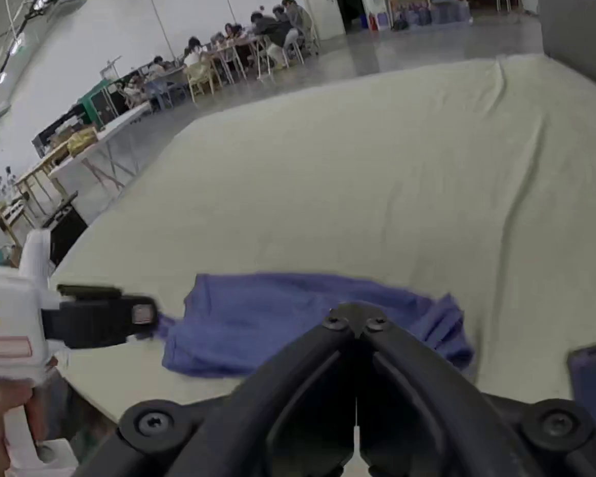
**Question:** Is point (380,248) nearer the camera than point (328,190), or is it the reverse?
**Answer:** Point (380,248)

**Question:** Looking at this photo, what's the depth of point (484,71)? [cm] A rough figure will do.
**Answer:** Roughly 82 cm

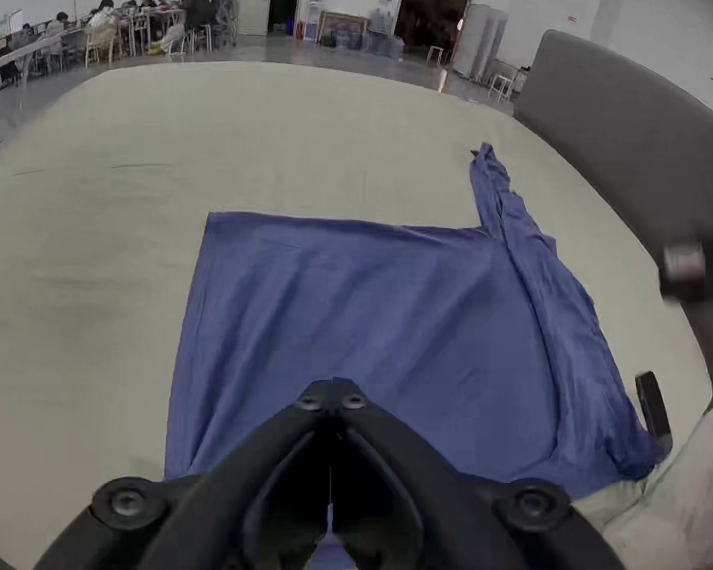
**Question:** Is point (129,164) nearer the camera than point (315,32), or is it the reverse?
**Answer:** Point (129,164)

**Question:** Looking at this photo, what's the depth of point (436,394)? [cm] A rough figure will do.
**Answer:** Roughly 25 cm

